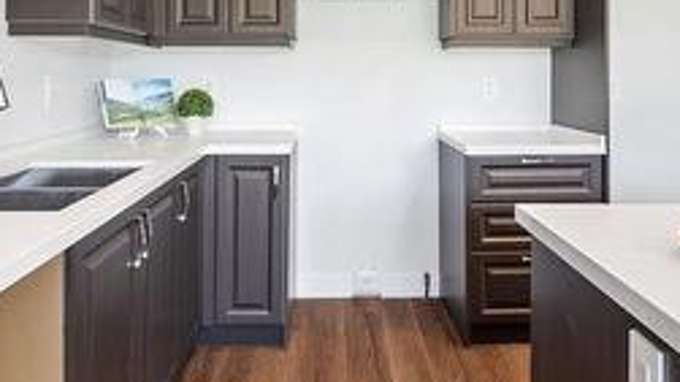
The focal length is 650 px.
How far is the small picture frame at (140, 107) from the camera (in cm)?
324.8
